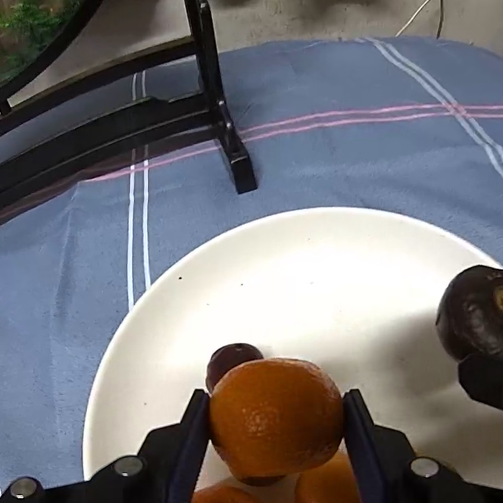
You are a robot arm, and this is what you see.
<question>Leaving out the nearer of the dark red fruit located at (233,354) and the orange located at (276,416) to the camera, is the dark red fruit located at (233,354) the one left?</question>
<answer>yes</answer>
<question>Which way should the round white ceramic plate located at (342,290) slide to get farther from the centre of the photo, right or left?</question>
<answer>right</answer>
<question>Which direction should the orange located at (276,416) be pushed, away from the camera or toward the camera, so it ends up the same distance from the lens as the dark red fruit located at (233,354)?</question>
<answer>away from the camera</answer>
